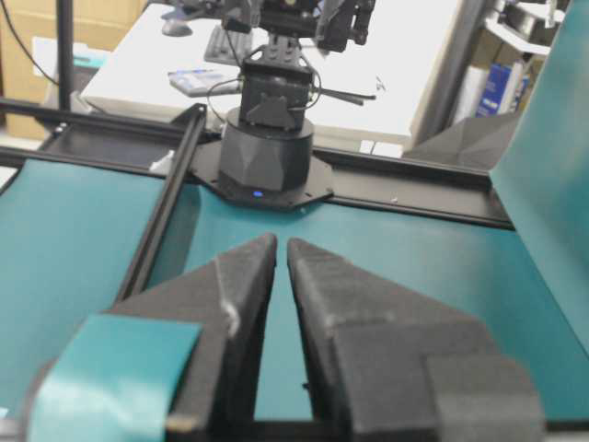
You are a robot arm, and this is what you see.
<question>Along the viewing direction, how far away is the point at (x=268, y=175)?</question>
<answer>About 0.779 m</answer>
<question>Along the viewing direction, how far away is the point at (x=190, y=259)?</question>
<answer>About 0.665 m</answer>
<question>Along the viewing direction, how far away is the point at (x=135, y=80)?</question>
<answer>About 1.138 m</answer>
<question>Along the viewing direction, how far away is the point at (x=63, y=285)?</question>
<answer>About 0.591 m</answer>
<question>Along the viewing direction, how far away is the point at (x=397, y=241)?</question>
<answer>About 0.780 m</answer>
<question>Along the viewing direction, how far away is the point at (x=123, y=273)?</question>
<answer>About 0.625 m</answer>
